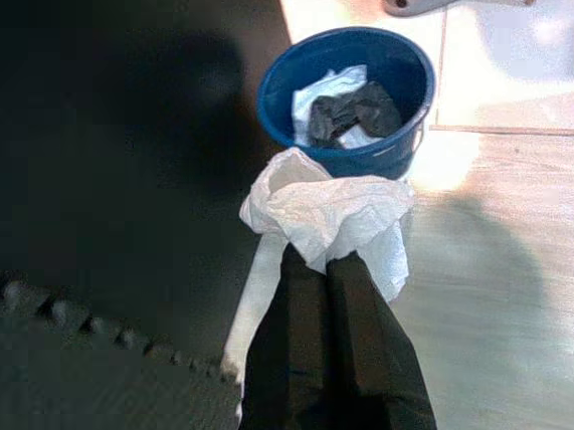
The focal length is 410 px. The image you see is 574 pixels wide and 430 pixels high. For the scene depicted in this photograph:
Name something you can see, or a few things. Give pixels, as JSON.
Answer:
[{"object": "crumpled white tissue", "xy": [333, 214]}]

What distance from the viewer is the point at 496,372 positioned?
0.626 m

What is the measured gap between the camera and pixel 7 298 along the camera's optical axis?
12.70 inches

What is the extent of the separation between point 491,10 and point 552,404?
0.898m

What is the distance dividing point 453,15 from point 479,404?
2.966ft

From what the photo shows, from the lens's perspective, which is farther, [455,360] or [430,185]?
[430,185]

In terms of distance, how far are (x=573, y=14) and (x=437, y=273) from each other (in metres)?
0.742

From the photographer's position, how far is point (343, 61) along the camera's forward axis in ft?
2.388

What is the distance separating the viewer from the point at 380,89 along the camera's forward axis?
720 mm

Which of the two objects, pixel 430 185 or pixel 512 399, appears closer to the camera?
pixel 512 399

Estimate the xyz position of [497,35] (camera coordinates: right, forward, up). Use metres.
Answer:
(0.503, 0.961, 0.429)

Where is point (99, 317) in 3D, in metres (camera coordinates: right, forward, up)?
(-0.190, 0.417, -0.104)

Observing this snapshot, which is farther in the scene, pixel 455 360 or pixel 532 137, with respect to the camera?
pixel 532 137

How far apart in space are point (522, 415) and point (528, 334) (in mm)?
120

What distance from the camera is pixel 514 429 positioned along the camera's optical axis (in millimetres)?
587

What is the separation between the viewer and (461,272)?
0.710 meters

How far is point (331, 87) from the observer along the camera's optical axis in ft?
2.300

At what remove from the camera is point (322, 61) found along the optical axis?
72.2 cm
